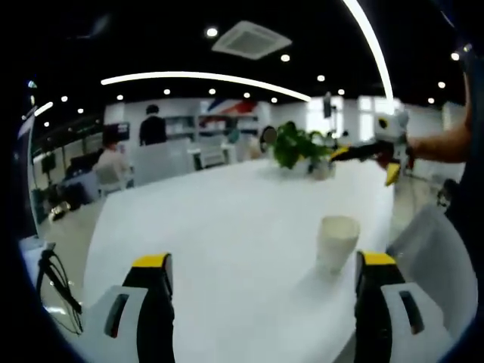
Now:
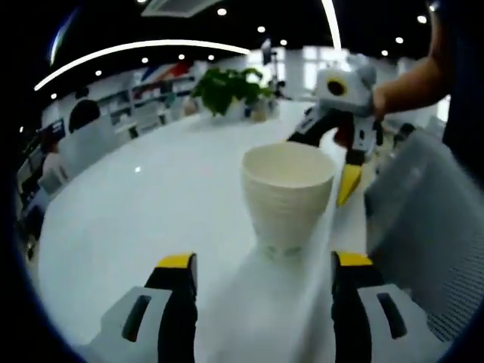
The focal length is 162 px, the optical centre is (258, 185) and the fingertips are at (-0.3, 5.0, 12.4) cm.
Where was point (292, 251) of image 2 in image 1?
[334, 271]
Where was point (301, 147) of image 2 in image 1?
[344, 218]
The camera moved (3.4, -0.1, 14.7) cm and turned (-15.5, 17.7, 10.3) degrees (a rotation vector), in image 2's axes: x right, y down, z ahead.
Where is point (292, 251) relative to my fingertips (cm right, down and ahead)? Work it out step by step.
Match in image 1: (334, 271)
Lens distortion: too large to triangulate
Depth by eye ≈ 14.3 cm
Right of the camera ≈ 3.2 cm
Down from the camera ≈ 6.3 cm
Offset = (right, down, depth) - fingertips = (3.2, 6.3, 14.3) - (-0.3, 5.0, 12.4) = (3.5, 1.3, 1.9) cm
Between the fingers? no
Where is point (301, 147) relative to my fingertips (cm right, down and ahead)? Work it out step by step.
Match in image 1: (344, 218)
Lens distortion: too large to triangulate
Depth by eye ≈ 13.4 cm
Right of the camera ≈ 3.7 cm
Down from the camera ≈ -3.3 cm
Offset = (right, down, depth) - fingertips = (3.7, -3.3, 13.4) - (-0.3, 5.0, 12.4) = (4.0, -8.3, 1.0) cm
Between the fingers? no
